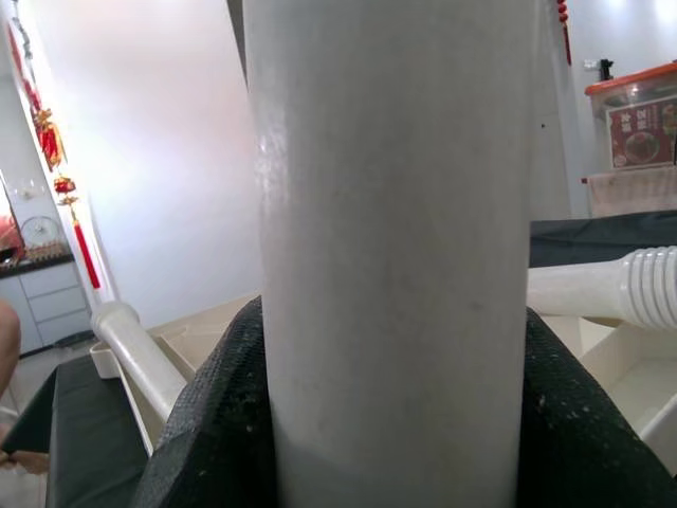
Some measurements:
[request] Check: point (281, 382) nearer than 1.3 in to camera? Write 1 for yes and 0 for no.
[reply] 0
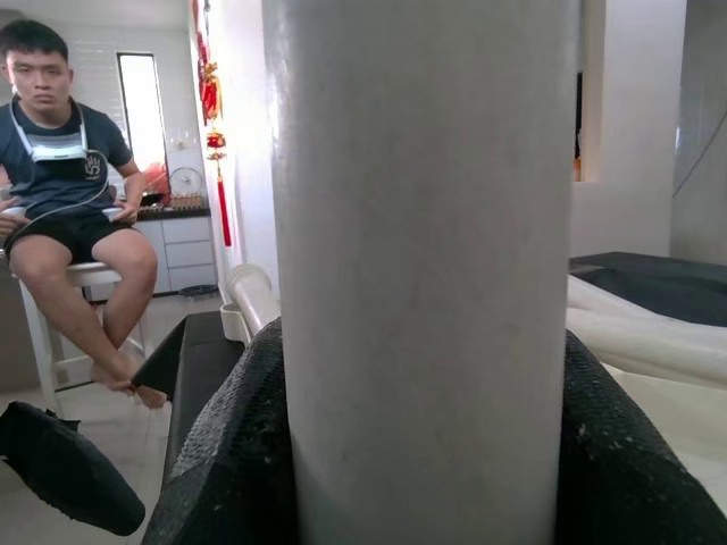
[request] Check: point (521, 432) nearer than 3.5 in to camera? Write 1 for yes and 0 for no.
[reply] 1
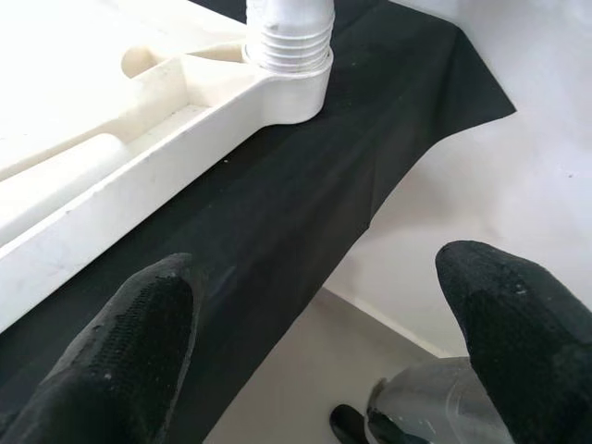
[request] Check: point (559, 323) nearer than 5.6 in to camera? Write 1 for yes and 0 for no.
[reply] 1
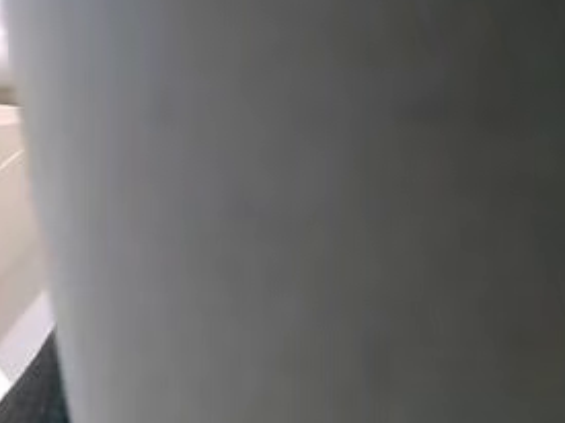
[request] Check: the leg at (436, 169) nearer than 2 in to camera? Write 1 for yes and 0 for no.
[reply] 0
